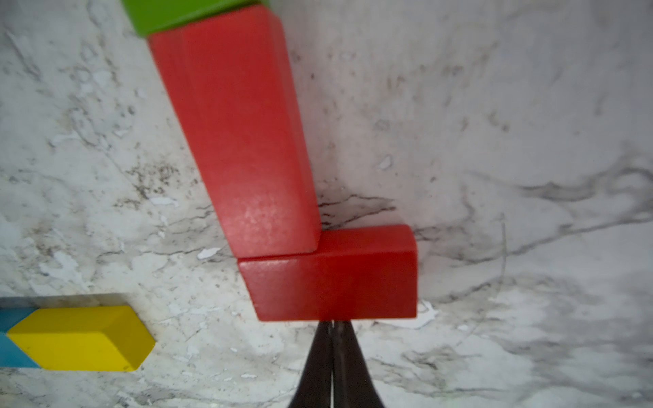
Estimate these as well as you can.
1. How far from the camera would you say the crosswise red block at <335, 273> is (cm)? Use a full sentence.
From the lens, the crosswise red block at <335, 273> is about 7.4 cm away.
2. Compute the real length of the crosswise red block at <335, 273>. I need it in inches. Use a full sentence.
In the real world, the longest dimension of the crosswise red block at <335, 273> is about 2.3 in.
